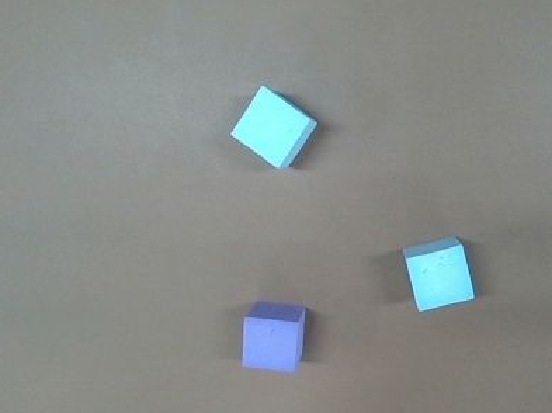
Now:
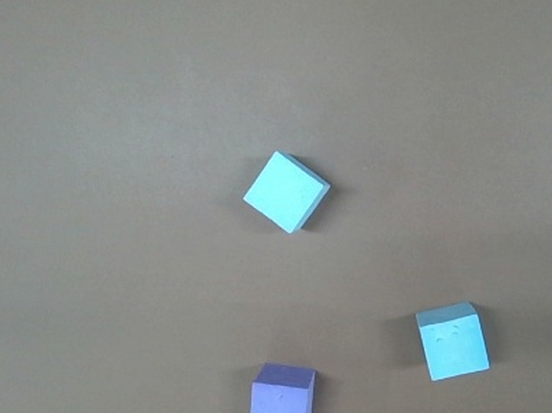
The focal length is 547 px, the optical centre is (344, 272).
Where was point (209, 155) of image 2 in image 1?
[197, 94]
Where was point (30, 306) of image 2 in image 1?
[23, 250]
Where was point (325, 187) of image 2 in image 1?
[312, 124]
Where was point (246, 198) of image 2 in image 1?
[234, 134]
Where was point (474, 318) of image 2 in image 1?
[459, 249]
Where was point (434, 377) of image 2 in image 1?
[421, 308]
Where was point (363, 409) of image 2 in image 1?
[352, 344]
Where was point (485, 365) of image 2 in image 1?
[470, 296]
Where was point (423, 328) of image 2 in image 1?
[409, 260]
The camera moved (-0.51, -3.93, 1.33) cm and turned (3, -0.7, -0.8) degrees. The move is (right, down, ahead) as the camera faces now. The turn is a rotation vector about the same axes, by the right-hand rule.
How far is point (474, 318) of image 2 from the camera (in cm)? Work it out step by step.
In image 1: (459, 249)
Lens distortion: small
Corrected for the turn = (459, 249) rotated by (-3, 0.7, 0.8) degrees = (466, 279)
Parallax in y = 279 - 318 = -39 px
Pixels from centre = 279 - 272 = 7 px
Depth = (focal length · move down - pixels from centre · move ahead) / parallax = (547 · (-3.93) - 7 · 1.33) / (-39) = (-2149.71 - 9.31) / (-39) = -2159.02 / (-39) = 55.4 cm
